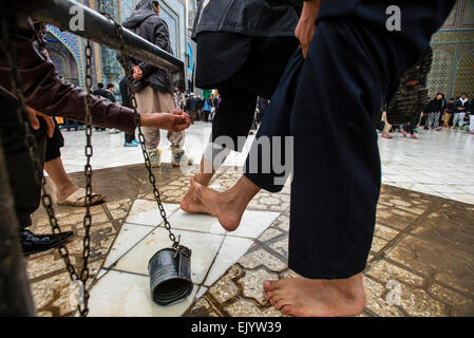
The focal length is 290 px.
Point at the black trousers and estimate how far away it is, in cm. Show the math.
Pixel: (332, 144)
Edges: (317, 277), (346, 21)
Size in the image = √((346 - 317)² + (277 - 21)²) = 258 px
Physical size ≈ 60.9 cm
Distance = focal length · physical size / size in the image = 290 · 60.9 / 258 = 68.5 cm
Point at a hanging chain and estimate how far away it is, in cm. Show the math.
Pixel: (88, 181)
Edges: (83, 316), (88, 39)
Size in the image = √((88 - 83)² + (316 - 39)²) = 277 px
Physical size ≈ 67.3 cm
Distance = focal length · physical size / size in the image = 290 · 67.3 / 277 = 70.5 cm
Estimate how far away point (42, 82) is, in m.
0.937
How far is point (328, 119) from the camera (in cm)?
65.4
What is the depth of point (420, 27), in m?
0.649
